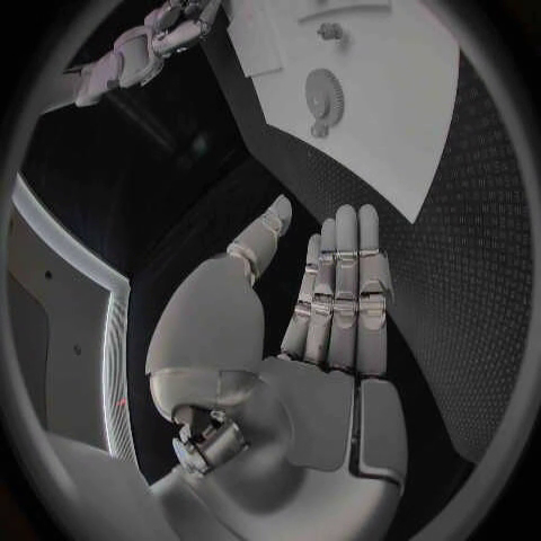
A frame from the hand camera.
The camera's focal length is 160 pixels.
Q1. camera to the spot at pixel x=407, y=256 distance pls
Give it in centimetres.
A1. 14.4

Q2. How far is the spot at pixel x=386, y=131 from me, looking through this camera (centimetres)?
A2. 8.7

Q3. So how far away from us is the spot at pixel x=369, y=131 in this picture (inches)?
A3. 4.1

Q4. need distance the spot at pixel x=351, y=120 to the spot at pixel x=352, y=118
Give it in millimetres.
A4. 2

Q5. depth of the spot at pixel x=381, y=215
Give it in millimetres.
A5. 160

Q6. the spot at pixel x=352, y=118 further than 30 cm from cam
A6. No.

